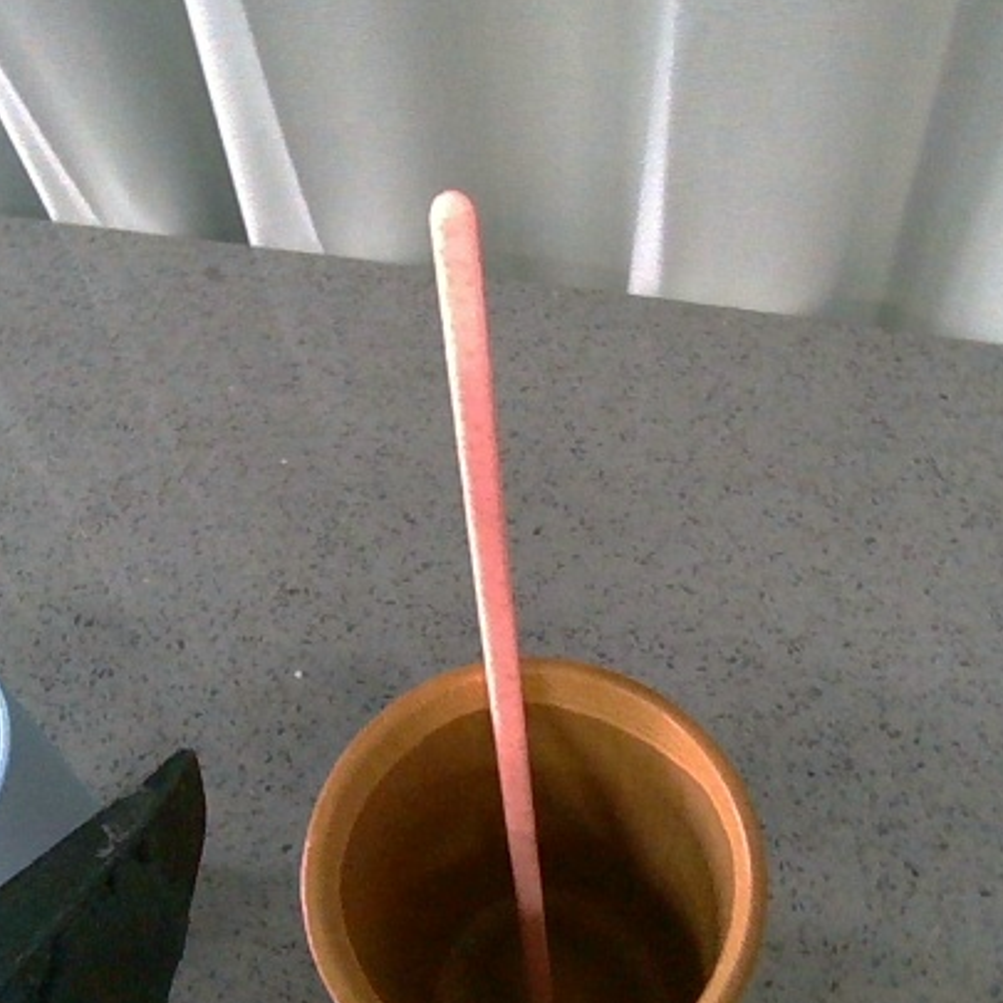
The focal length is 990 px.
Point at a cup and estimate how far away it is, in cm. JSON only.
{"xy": [650, 848], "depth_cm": 22.9}
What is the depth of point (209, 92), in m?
0.481
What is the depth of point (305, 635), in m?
0.359
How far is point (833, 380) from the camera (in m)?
0.421
